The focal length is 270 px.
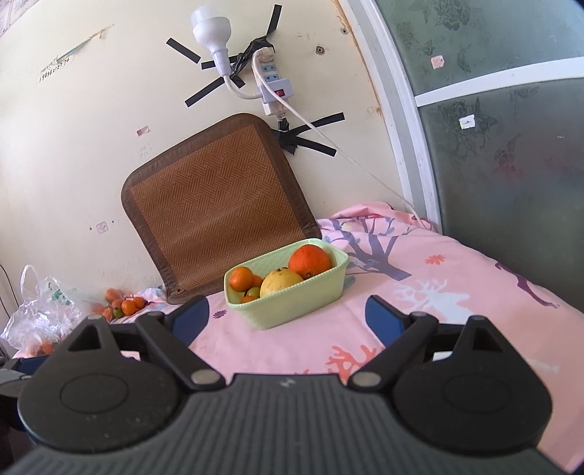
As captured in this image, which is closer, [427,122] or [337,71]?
[427,122]

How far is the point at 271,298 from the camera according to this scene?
0.319 meters

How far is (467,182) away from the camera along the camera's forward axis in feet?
1.349

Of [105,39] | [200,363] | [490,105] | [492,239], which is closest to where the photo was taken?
[200,363]

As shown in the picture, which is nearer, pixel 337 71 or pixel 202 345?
pixel 202 345

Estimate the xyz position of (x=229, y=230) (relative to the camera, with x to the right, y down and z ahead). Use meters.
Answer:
(-0.129, -0.015, 0.594)

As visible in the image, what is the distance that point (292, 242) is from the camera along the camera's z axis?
603 mm

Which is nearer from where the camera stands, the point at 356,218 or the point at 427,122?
the point at 427,122

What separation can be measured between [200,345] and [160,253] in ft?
1.082

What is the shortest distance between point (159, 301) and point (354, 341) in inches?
18.99

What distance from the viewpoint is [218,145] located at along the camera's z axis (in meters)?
0.549

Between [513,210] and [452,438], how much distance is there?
43.9 cm

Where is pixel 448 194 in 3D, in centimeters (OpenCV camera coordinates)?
(33.2, -8.8, 48.6)

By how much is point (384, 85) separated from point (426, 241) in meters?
0.372

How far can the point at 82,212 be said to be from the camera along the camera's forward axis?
55.7cm

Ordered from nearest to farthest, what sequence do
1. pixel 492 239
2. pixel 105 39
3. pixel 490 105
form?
pixel 490 105 → pixel 492 239 → pixel 105 39

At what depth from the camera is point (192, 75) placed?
515 millimetres

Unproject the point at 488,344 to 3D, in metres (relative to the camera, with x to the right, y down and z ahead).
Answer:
(0.066, 0.035, 0.066)

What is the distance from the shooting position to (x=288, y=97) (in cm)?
55.8

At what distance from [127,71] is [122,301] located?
22.05 inches

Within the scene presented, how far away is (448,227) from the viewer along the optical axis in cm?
52.7

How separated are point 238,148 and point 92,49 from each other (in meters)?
0.523

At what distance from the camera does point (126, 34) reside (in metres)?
0.453
